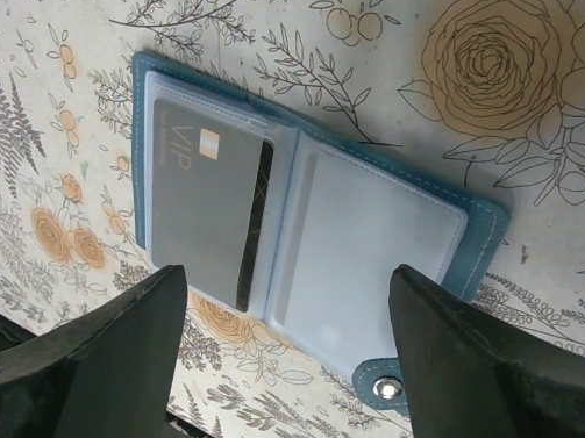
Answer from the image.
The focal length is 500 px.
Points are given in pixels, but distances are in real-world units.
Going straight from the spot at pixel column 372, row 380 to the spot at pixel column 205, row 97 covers 125mm.
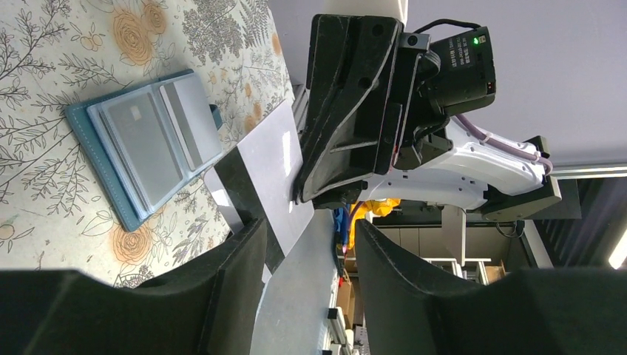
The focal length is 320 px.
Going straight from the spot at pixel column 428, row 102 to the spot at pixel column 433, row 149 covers 58mm.
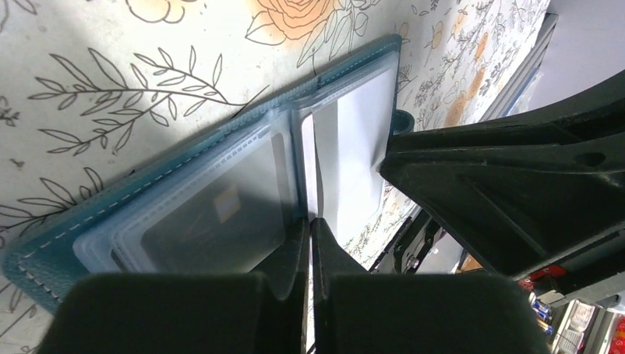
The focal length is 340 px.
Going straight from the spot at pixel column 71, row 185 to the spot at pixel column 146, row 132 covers 21mm.
